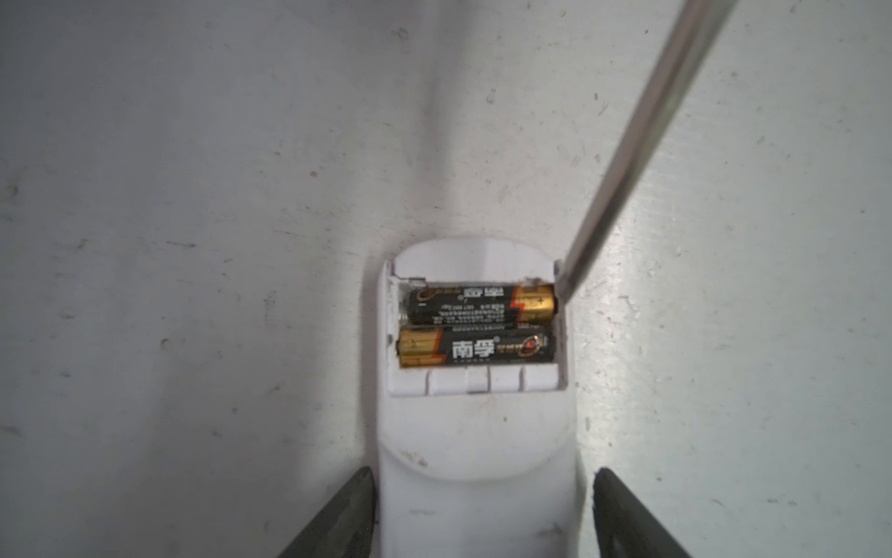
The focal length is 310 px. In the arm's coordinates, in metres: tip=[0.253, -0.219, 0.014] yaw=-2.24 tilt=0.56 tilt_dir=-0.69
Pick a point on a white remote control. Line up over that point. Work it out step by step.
White remote control: at (475, 435)
Spot straight below the gripper: (479, 487)
Error right in the picture ≈ -0.001 m
Error up in the picture ≈ 0.019 m
Picture right, in the arm's axes = (cos(yaw), sin(yaw)) = (cos(-2.24), sin(-2.24)) = (-0.620, -0.784)
Picture up, in the arm's axes = (-sin(yaw), cos(yaw)) = (0.784, -0.620)
Move = error right * picture right + error up * picture up = -0.001 * (-0.620, -0.784) + 0.019 * (0.784, -0.620) = (0.016, -0.011) m
Goal = tip + move = (0.253, -0.219) + (0.016, -0.011) = (0.269, -0.230) m
Length of the move = sqrt(0.016^2 + (-0.011)^2) = 0.019 m
Lined up to begin with (within 0.02 m)? 0.019 < 0.02, so yes
